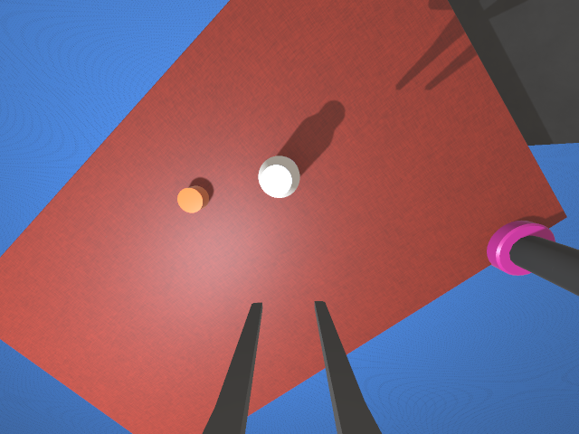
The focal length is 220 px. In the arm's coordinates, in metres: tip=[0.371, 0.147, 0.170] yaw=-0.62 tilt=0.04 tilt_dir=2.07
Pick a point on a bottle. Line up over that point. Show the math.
Bottle: pixel (279, 176)
Going straight down, the gripper lands at: (292, 204)
Gap right in the picture ≈ -0.010 m
Gap up in the picture ≈ 0.055 m
Picture right, in the arm's axes = (cos(yaw), sin(yaw)) = (cos(-0.62), sin(-0.62)) = (0.814, -0.581)
Picture up, in the arm's axes = (-sin(yaw), cos(yaw)) = (0.581, 0.814)
Move = gap right * picture right + gap up * picture up = -0.010 * (0.814, -0.581) + 0.055 * (0.581, 0.814) = (0.024, 0.051) m
New position = tip + move = (0.371, 0.147) + (0.024, 0.051) = (0.395, 0.198) m
Length of the move = sqrt(0.024^2 + 0.051^2) = 0.056 m
Already lined up (within 0.02 m)? 0.056 >= 0.02, so no
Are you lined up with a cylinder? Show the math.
Cylinder: pixel (193, 199)
Going straight down, the gripper lands at: (292, 204)
Gap right in the picture ≈ -0.148 m
Gap up in the picture ≈ 0.015 m
Picture right, in the arm's axes = (cos(yaw), sin(yaw)) = (cos(-0.62), sin(-0.62)) = (0.814, -0.581)
Picture up, in the arm's axes = (-sin(yaw), cos(yaw)) = (0.581, 0.814)
Move = gap right * picture right + gap up * picture up = -0.148 * (0.814, -0.581) + 0.015 * (0.581, 0.814) = (-0.112, 0.098) m
New position = tip + move = (0.371, 0.147) + (-0.112, 0.098) = (0.259, 0.245) m
Length of the move = sqrt((-0.112)^2 + 0.098^2) = 0.149 m
Lined up (within 0.02 m)? 0.149 >= 0.02, so no
